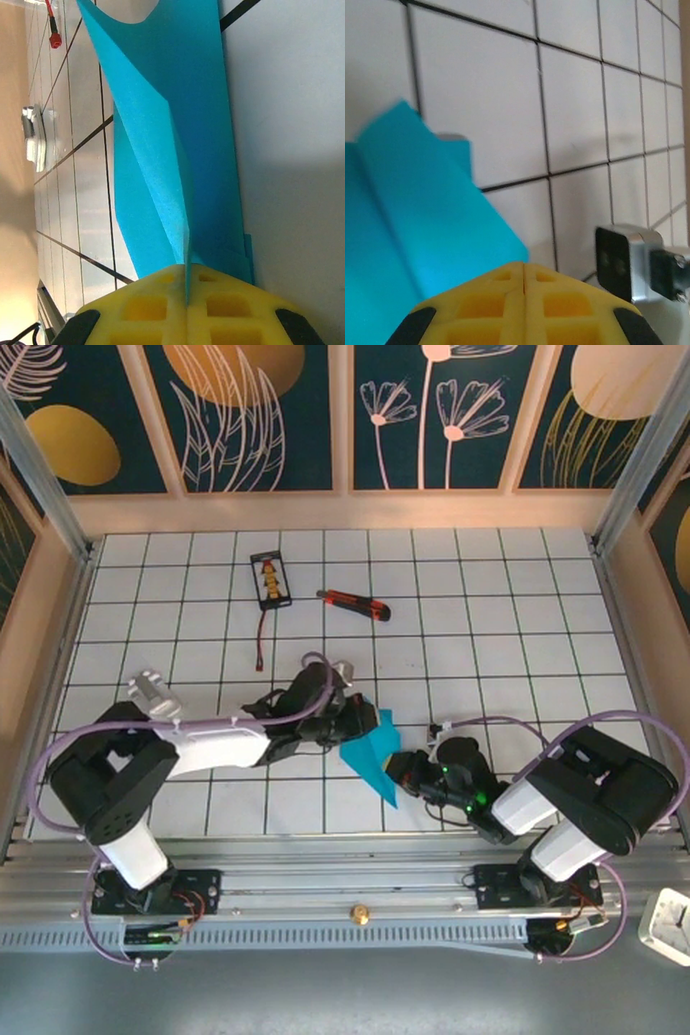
The depth of the paper at <165, 144> exceeds that of point <301, 189> by 0.023 m.
The distance from the camera to point <18, 209> is 0.666 m.
In this photo, of point <140, 103> and point <286, 121>, the one closer to the camera is point <286, 121>.
As the crow flies, the paper at <165, 144> to point <226, 175> is 0.022 m.
Along the camera's viewing axis, point <226, 175> is 0.087 m out.
The 3D distance between point <282, 175> and point <242, 209> comes to 0.018 m.
